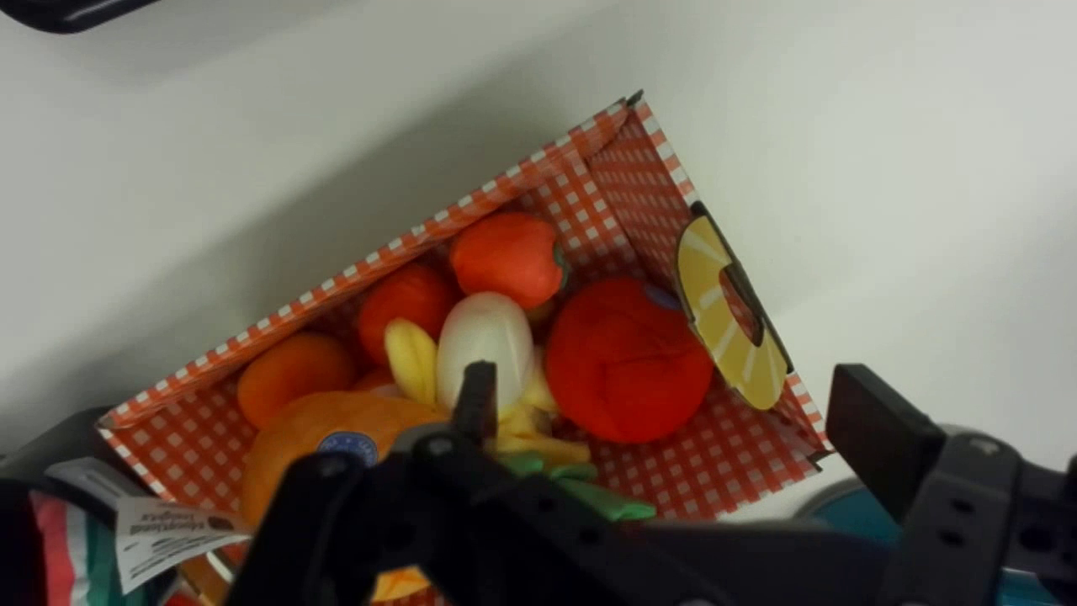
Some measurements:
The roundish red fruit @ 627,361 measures 3.1 in across.
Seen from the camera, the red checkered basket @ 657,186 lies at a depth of 9.8 in.
